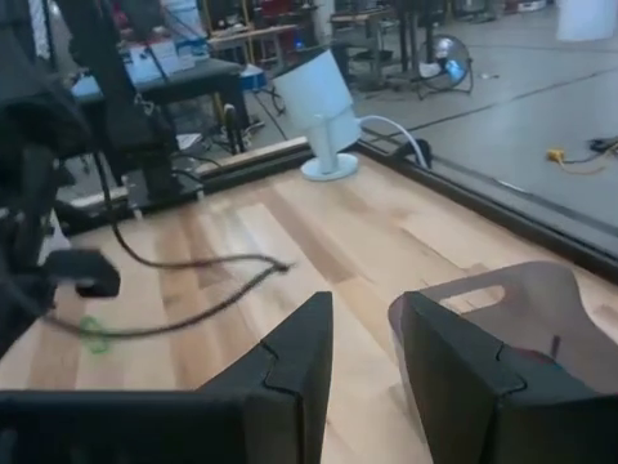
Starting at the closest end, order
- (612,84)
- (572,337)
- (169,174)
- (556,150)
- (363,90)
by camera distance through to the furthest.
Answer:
1. (572,337)
2. (169,174)
3. (556,150)
4. (612,84)
5. (363,90)

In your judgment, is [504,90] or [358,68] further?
[358,68]

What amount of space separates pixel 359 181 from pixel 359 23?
14.901ft

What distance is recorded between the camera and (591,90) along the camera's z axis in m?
3.587

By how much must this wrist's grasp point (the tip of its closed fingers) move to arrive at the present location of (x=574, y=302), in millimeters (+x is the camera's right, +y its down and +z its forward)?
(171, 30, 175)

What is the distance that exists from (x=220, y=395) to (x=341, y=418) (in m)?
0.308

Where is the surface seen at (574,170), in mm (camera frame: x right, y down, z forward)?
(1640, -378, 2493)

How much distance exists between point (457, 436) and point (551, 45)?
5.649m

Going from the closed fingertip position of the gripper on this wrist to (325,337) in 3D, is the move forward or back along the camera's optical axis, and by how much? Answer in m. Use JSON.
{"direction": "back", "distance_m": 0.028}

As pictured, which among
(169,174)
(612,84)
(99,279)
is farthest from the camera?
(612,84)

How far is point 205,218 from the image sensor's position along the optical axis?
0.670 m

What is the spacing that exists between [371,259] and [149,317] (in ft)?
0.843

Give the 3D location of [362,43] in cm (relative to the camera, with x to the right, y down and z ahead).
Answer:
(60.8, -213.3, 470.6)

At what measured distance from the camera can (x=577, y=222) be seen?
79.80 inches

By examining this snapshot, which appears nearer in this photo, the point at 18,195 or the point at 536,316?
the point at 536,316

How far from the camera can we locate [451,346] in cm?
7.3

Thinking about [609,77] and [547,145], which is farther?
[609,77]

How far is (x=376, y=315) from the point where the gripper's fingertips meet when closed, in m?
0.309

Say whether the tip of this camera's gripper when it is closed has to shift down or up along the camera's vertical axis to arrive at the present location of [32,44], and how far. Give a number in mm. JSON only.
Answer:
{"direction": "up", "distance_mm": 205}

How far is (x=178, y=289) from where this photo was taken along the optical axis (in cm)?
50.6

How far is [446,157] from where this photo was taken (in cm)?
298.4

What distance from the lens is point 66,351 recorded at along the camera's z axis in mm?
441

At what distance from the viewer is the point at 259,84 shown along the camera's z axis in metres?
4.652

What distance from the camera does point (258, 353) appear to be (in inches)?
2.80

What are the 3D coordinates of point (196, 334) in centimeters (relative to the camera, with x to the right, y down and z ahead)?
(-11.4, 10.4, 42.9)

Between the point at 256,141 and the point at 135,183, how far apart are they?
2680 mm

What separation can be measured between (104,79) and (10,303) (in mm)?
388
